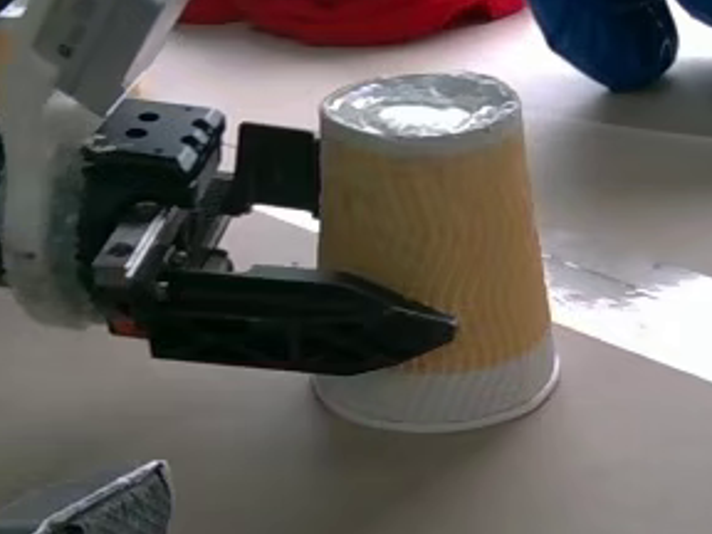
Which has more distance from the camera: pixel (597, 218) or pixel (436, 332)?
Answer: Pixel (597, 218).
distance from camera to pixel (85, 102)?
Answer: About 25.0 cm.
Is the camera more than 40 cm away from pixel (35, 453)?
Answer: No.
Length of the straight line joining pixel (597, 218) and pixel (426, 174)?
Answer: About 15.6 cm.
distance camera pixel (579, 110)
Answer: About 49.1 cm.
